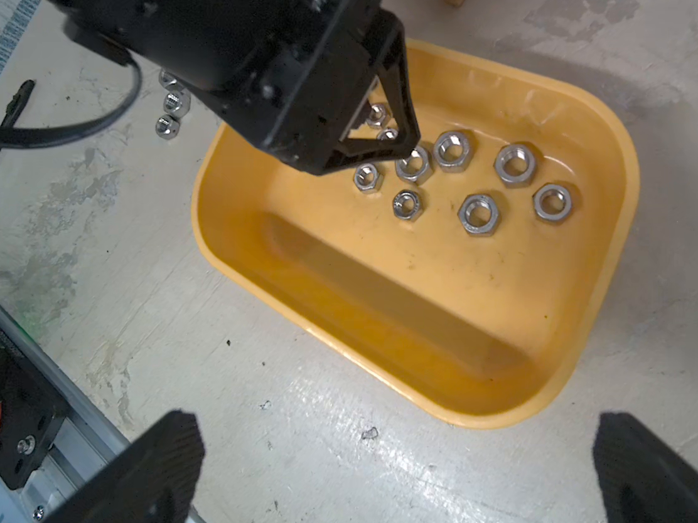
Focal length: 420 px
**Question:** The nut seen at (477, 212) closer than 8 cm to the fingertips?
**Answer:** no

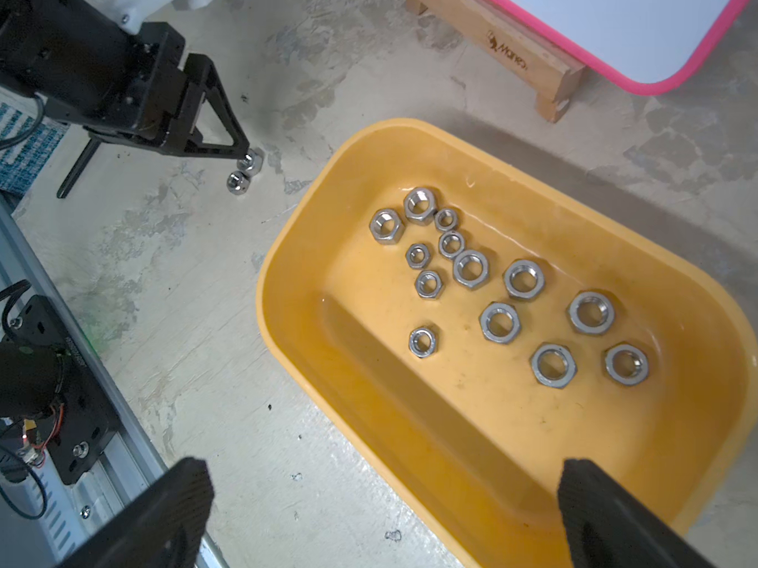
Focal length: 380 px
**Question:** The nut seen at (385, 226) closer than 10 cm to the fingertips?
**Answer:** no

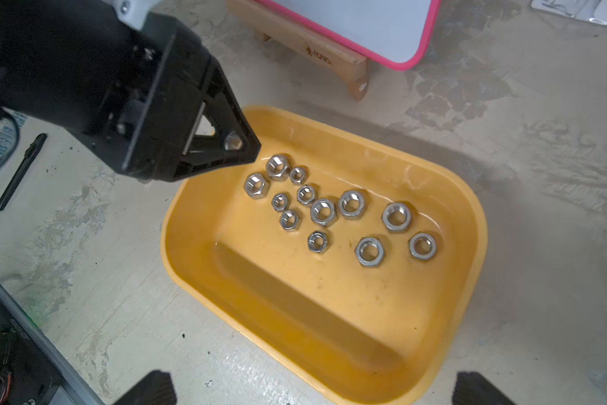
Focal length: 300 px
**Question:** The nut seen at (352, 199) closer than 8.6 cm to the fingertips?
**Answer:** no

